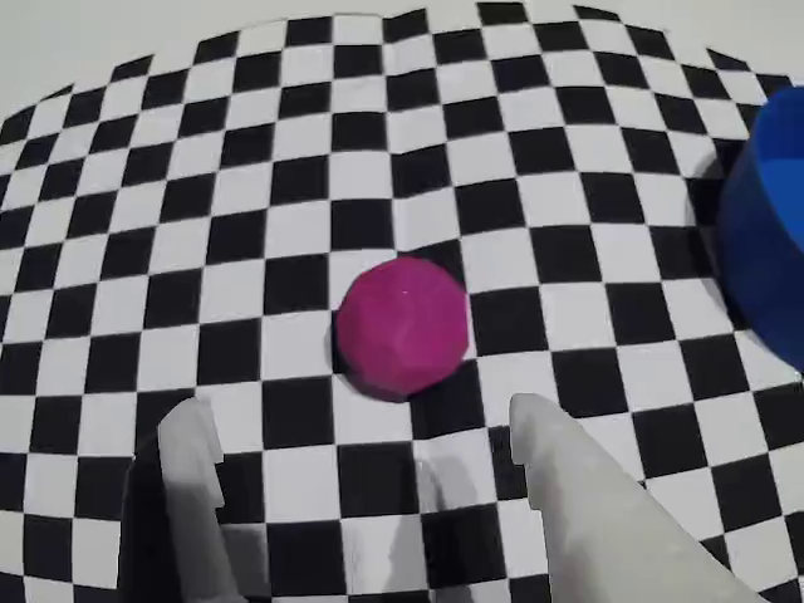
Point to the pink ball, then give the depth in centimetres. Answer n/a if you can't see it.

x=403, y=327, 16cm

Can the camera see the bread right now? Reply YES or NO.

NO

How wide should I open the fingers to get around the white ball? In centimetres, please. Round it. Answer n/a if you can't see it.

n/a

